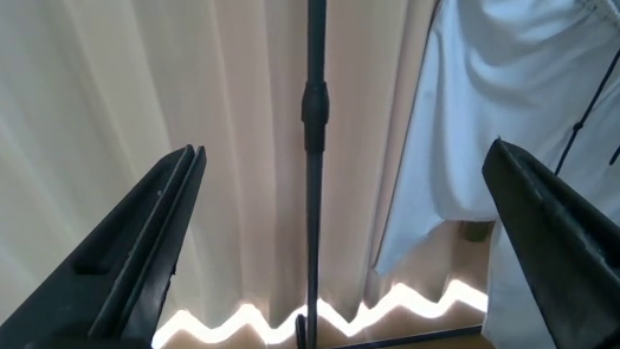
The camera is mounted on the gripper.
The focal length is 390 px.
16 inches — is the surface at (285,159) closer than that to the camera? no
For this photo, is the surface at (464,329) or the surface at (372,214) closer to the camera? surface at (372,214)
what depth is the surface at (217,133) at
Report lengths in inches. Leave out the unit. 29.6
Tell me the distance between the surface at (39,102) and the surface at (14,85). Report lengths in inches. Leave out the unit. 1.6
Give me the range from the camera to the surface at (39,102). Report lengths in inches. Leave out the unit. 24.5
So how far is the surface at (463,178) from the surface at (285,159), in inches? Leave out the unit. 13.6
